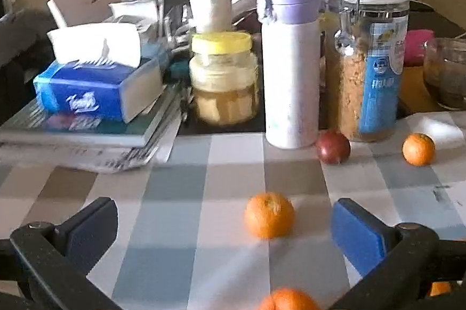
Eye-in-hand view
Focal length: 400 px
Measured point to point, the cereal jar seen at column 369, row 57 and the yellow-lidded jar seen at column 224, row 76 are 7.0 inches apart.
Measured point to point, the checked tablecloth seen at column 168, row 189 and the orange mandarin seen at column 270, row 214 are 5.2 inches apart.
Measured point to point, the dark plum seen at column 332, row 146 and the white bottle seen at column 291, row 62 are 4.0 inches apart.
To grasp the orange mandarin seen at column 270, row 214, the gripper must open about 1.8 inches.
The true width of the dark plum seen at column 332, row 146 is 1.5 inches.
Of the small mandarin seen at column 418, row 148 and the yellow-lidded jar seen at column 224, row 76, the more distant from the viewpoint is the yellow-lidded jar.
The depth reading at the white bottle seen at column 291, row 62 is 16.6 inches.
